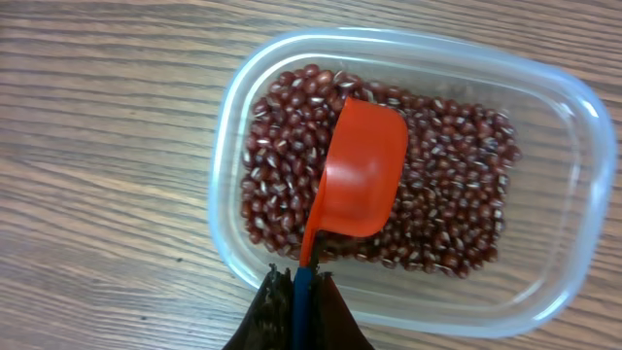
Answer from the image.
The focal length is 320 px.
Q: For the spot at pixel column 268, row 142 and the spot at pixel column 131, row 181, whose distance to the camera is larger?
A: the spot at pixel column 131, row 181
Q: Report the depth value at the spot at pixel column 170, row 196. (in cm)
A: 20.8 cm
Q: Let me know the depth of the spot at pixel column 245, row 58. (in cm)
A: 19.7 cm
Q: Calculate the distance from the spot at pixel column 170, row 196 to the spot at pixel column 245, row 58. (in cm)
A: 10.2 cm
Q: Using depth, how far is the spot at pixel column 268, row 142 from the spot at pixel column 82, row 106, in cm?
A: 14.5 cm
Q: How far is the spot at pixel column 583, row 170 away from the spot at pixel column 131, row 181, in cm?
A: 28.8 cm
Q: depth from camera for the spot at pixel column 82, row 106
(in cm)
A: 20.5 cm
